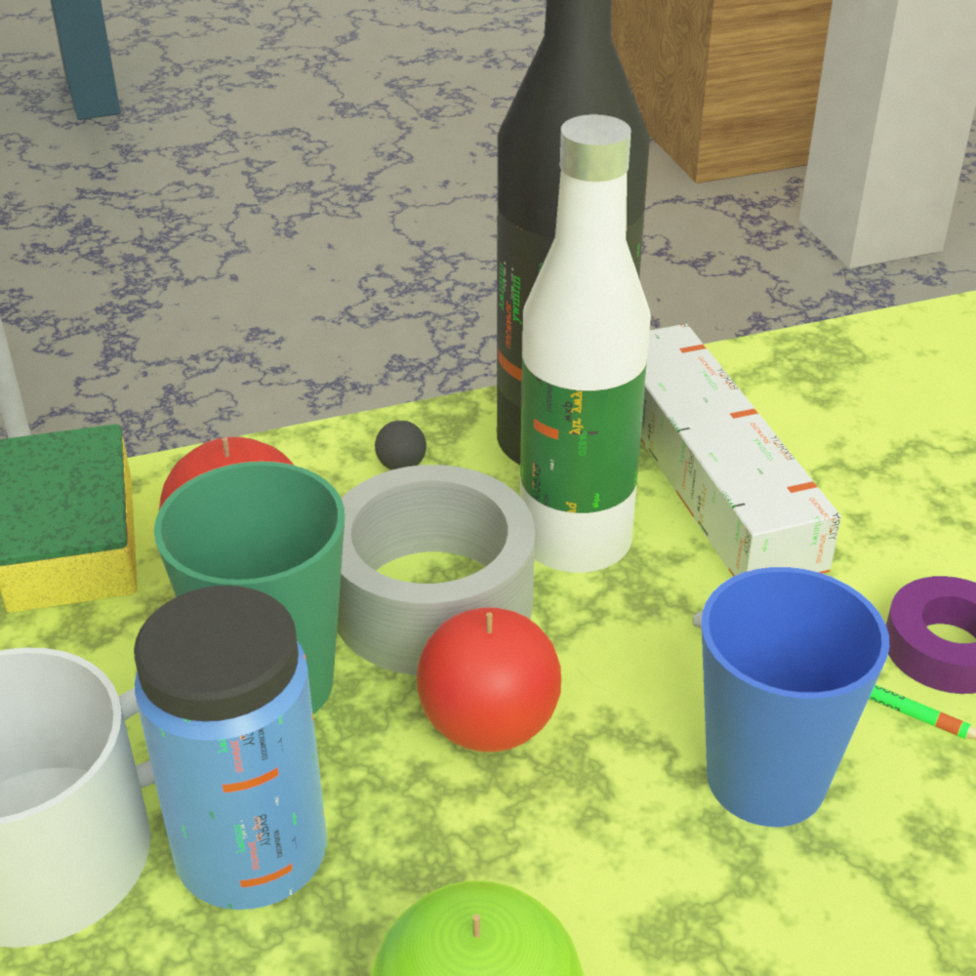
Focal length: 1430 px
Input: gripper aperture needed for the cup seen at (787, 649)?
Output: 67 millimetres
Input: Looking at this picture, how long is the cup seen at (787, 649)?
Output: 109 millimetres
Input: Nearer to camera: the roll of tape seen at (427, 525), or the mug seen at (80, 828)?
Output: the mug
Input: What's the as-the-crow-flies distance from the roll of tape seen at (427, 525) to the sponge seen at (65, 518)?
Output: 181 millimetres
